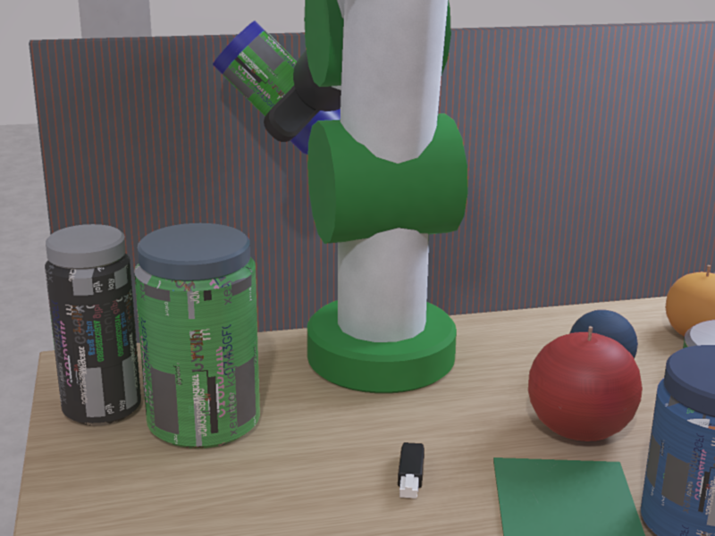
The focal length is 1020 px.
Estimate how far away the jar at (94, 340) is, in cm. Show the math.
Real span ≈ 15.0 cm
Edge pixels: (83, 225), (103, 424)
Span in pixels = √((103 − 83)² + (424 − 225)²) = 200 px
Depth = focal length × real span ÷ span in pixels = 1020 × 15.0 ÷ 200 = 76.5 cm
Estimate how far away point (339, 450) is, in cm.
74.4
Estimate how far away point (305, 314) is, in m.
1.299
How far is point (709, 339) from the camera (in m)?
0.841
